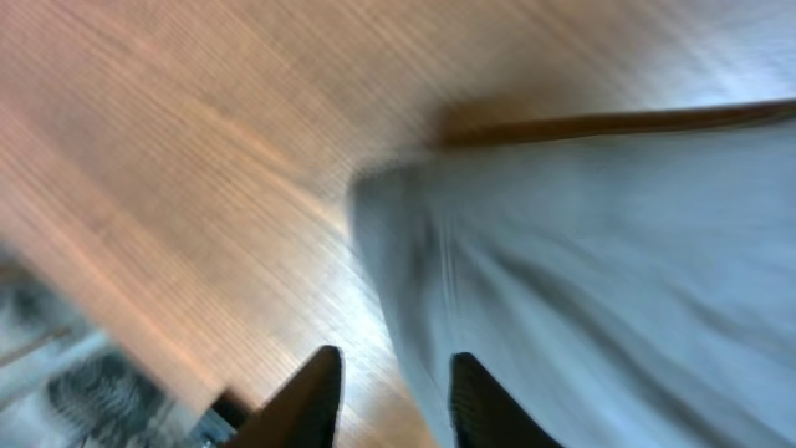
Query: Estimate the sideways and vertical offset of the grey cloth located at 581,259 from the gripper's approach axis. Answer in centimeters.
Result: Right by 8.5 cm; down by 2.4 cm.
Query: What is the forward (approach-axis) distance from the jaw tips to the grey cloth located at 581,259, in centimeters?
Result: 9.0 cm.
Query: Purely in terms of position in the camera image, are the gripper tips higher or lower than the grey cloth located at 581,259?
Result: Lower.
